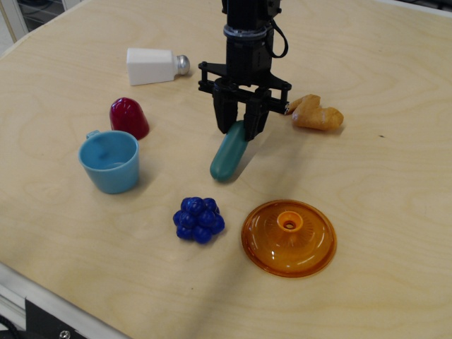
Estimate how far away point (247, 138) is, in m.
0.44
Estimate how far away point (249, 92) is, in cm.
43.0
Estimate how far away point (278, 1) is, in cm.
39.6
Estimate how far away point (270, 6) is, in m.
0.38
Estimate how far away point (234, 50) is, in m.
0.40
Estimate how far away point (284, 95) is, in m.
0.41
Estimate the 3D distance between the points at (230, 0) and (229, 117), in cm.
12.4
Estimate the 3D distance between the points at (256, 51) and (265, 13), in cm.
3.6
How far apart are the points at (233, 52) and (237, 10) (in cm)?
3.9
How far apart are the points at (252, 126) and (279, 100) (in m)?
0.04
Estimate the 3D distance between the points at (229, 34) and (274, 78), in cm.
6.2
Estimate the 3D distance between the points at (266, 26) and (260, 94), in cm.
6.4
